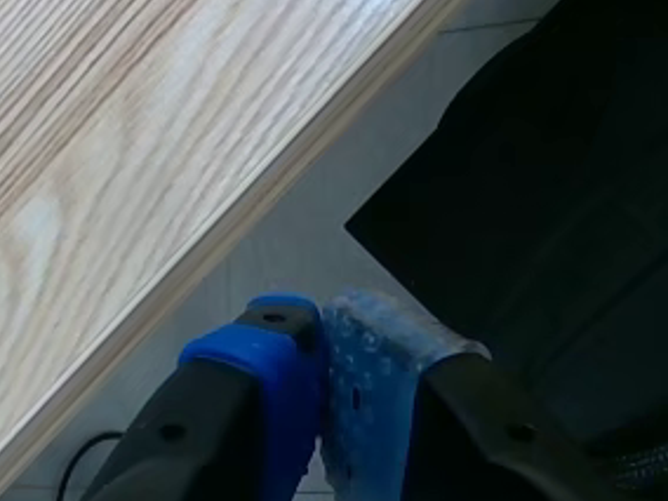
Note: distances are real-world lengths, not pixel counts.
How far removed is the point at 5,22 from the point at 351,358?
0.446ft

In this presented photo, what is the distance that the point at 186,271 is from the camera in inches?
7.25

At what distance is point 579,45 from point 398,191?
95 mm

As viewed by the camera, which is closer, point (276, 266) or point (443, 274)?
point (443, 274)

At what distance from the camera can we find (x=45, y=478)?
974mm

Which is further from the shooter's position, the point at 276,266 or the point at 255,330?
the point at 276,266

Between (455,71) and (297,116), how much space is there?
2.496 ft

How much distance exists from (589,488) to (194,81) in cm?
13.2

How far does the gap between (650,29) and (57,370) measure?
29.9 centimetres

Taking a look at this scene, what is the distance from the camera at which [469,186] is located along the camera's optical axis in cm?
40.0

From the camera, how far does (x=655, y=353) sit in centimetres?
36.6

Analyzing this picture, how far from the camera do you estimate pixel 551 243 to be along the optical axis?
38.6cm

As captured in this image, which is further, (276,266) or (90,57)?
(276,266)

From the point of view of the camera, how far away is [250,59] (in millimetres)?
185

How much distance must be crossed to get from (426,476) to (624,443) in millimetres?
293

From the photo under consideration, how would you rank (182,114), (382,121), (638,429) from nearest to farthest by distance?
1. (182,114)
2. (638,429)
3. (382,121)

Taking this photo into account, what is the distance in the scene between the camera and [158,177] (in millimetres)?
186

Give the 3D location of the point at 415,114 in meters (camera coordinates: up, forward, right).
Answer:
(0.132, 0.922, 0.077)

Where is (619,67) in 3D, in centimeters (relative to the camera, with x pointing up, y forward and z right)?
(7.4, 39.2, 11.5)

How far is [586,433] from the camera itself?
0.368 metres

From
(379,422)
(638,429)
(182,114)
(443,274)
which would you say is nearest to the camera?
(379,422)

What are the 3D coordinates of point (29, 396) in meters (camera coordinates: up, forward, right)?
(-0.030, 0.186, -0.063)

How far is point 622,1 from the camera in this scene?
39.6 cm
